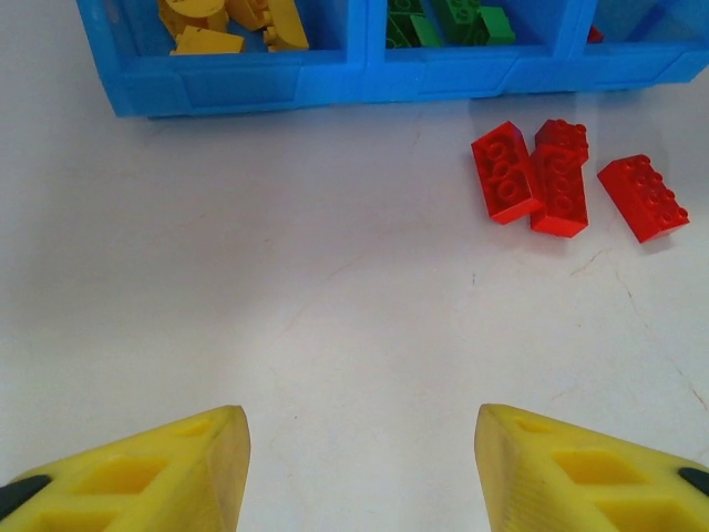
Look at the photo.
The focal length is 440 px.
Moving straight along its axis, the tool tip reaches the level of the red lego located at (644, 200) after 23.7 centimeters.
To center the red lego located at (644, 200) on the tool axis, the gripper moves 20.8 centimeters right and 2.1 centimeters down.
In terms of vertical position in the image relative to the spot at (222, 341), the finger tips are further down.
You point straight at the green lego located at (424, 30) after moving 4.9 centimeters right and 9.0 centimeters up.
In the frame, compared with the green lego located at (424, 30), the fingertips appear lower.
